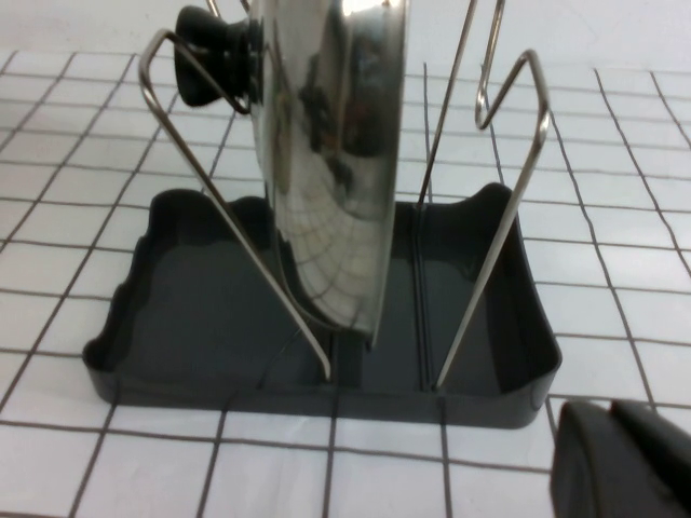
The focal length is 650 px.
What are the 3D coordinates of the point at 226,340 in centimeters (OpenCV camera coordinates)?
(-6.0, 3.5, 33.7)

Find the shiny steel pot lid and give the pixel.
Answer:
(336, 162)

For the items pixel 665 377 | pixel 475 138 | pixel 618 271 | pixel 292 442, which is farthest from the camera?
pixel 475 138

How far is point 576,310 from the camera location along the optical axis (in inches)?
14.59

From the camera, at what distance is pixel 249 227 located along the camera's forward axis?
40.7 cm

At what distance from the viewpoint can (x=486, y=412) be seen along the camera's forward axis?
0.992 feet

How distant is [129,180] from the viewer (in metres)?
0.44

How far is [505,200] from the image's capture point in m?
0.40

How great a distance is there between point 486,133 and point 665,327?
0.697 ft

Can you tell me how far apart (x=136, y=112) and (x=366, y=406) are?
12.60 inches

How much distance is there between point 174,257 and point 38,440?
128 millimetres

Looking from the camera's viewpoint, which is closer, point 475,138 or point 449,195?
point 449,195

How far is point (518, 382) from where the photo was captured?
324 mm

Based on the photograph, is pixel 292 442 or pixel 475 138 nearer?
pixel 292 442

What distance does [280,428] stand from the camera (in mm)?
300

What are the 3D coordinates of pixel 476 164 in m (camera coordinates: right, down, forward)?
(0.097, -0.079, 0.478)

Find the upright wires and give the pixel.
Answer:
(507, 216)

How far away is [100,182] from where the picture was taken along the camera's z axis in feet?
1.42

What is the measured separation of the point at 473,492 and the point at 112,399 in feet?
0.55
